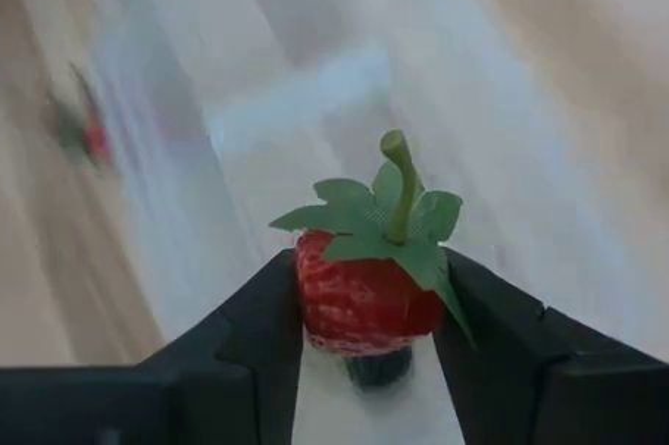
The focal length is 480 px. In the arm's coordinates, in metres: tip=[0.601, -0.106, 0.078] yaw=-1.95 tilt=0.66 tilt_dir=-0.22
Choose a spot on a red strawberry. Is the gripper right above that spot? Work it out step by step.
Red strawberry: at (362, 301)
Where the gripper would land: (364, 264)
Error right in the picture ≈ 0.000 m
Error up in the picture ≈ -0.010 m
Picture right, in the arm's axes = (cos(yaw), sin(yaw)) = (cos(-1.95), sin(-1.95)) = (-0.370, -0.929)
Picture up, in the arm's axes = (-sin(yaw), cos(yaw)) = (0.929, -0.370)
Move = error right × picture right + error up × picture up = 0.000 × (-0.370, -0.929) + (-0.010) × (0.929, -0.370) = (-0.009, 0.004) m
Goal = tip + move = (0.601, -0.106) + (-0.009, 0.004) = (0.592, -0.102) m
Length of the move = √((-0.009)² + 0.004²) = 0.010 m
Lined up (within 0.02 m)? 0.010 < 0.02, so yes
